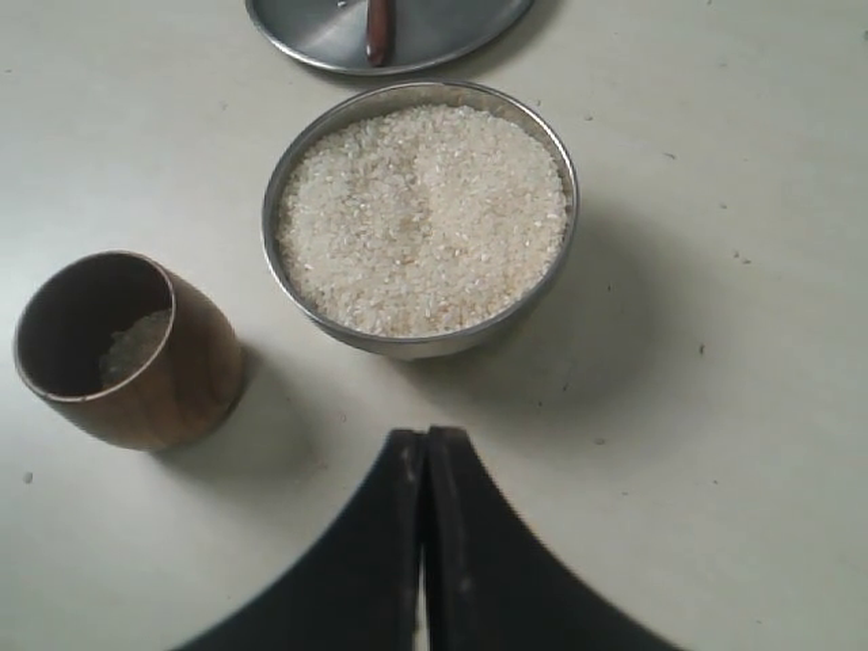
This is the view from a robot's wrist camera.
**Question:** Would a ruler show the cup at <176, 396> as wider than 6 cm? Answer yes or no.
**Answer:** Yes

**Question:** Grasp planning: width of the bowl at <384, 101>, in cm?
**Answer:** 13.5 cm

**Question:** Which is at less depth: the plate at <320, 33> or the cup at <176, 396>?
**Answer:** The cup

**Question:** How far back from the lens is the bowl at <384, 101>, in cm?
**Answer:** 32.5 cm

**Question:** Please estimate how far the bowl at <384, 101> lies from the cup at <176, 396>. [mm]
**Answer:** 166 mm

